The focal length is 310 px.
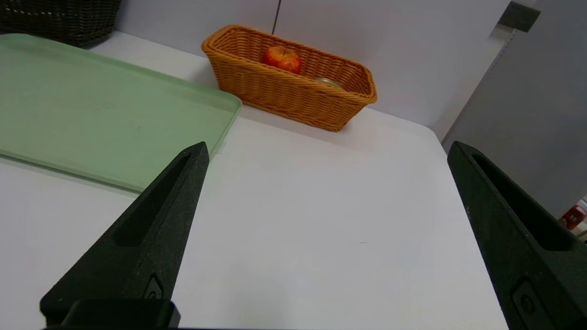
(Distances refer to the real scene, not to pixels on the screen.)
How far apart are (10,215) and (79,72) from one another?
0.961 ft

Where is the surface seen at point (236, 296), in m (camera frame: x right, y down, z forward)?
(-0.049, 0.113, 0.268)

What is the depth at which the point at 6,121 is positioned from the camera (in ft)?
1.181

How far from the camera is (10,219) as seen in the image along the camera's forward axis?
270 millimetres

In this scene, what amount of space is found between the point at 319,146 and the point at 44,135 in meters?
0.358

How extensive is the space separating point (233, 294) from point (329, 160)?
0.265 m

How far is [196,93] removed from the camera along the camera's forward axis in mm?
532

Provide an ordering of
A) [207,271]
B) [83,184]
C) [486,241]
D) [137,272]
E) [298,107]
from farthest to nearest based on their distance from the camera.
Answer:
[298,107]
[83,184]
[207,271]
[486,241]
[137,272]

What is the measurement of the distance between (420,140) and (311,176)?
0.323 metres

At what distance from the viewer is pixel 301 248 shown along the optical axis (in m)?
0.329

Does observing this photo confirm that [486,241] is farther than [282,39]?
No

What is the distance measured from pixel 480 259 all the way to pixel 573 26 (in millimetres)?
643

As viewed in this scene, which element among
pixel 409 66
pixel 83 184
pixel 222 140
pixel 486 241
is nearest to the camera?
pixel 486 241

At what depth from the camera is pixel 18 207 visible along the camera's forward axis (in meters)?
0.280

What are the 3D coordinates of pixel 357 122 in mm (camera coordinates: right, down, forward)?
(127, -84, 618)

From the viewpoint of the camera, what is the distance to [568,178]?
711mm

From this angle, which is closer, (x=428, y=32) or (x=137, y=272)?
(x=137, y=272)

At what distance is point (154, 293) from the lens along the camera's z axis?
7.4 centimetres

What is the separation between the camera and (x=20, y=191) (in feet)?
0.966

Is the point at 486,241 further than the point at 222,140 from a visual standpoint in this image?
No

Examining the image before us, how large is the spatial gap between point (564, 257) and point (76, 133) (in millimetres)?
447

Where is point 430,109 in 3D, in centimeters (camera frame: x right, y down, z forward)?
(30.7, -12.4, 69.1)

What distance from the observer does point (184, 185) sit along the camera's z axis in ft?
0.312
